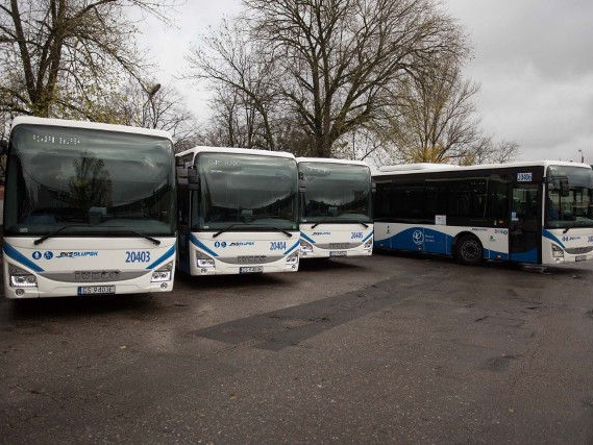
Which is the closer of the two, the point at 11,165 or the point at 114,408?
the point at 114,408

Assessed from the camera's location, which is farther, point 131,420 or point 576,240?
point 576,240

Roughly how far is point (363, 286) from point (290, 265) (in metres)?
1.74

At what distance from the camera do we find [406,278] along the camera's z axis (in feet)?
39.8

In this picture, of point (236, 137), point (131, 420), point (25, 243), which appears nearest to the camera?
point (131, 420)

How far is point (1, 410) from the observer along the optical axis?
4075 mm

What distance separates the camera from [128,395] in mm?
4422

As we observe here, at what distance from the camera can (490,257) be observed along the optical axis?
14126 millimetres

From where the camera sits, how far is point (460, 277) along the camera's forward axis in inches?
485

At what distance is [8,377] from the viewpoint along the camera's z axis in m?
4.85

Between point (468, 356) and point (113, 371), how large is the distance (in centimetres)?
391

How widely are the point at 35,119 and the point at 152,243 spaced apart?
244cm

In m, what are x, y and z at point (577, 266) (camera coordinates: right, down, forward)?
(8.74, 1.36, 14.98)

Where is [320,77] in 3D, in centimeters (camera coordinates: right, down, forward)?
(129, -780, 2627)

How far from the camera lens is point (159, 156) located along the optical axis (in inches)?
311

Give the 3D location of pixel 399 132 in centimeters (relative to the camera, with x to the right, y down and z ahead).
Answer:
(520, -451, 2448)

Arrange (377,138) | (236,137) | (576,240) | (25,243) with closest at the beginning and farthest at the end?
(25,243) → (576,240) → (377,138) → (236,137)

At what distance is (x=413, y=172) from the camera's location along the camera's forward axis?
16664 millimetres

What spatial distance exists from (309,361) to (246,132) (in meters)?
32.5

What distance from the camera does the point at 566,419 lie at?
3920mm

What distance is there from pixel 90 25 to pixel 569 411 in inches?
662

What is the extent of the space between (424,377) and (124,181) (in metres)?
5.24
